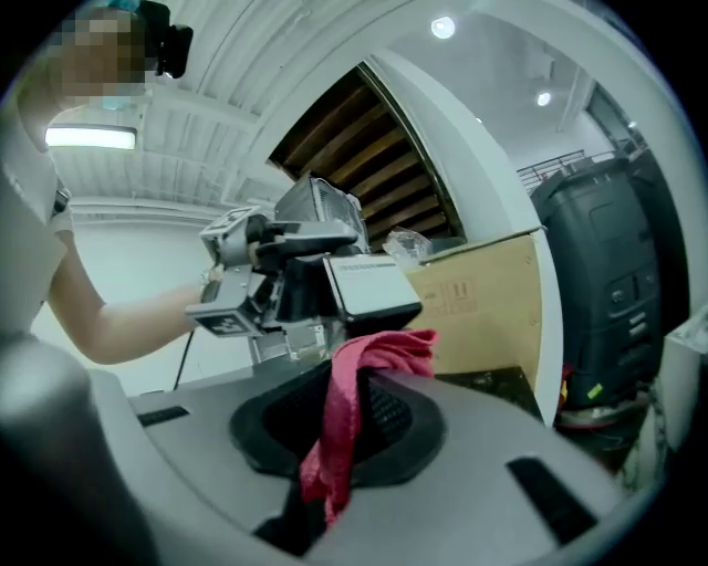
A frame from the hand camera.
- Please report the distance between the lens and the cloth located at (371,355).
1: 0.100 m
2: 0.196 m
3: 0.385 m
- 1
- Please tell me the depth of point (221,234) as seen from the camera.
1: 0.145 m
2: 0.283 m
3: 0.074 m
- 1
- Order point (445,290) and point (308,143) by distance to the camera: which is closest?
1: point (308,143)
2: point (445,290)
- 2
